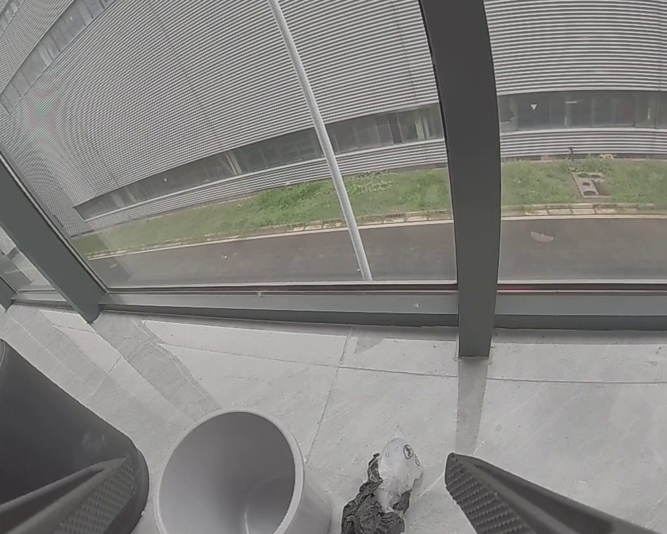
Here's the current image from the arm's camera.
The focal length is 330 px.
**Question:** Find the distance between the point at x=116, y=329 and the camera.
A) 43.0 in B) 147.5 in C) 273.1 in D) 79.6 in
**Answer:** A)

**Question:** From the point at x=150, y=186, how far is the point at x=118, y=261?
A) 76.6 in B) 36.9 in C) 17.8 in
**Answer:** C)

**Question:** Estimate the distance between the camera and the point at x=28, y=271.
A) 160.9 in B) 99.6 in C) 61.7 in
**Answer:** C)

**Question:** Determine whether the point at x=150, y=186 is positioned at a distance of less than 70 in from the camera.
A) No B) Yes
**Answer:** B)

